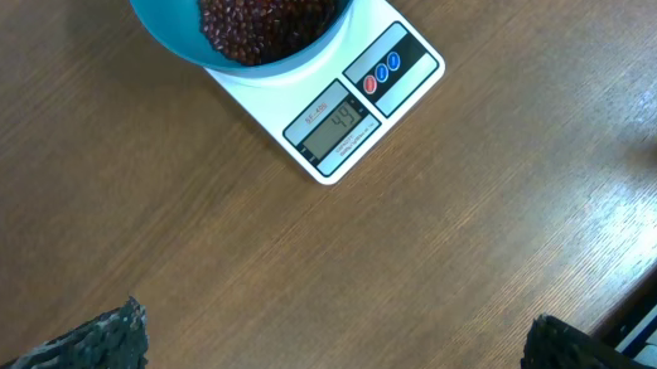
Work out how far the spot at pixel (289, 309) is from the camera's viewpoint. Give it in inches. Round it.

Estimated at 14 in.

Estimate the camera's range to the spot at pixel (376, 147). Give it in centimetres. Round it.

Its depth is about 37 cm.

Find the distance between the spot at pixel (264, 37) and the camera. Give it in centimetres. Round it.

34 cm, roughly.

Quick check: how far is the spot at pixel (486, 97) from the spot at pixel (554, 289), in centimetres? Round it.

Straight line: 18 cm.

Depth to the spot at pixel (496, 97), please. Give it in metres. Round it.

That's 0.36 m.

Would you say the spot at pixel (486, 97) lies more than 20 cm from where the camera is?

Yes.

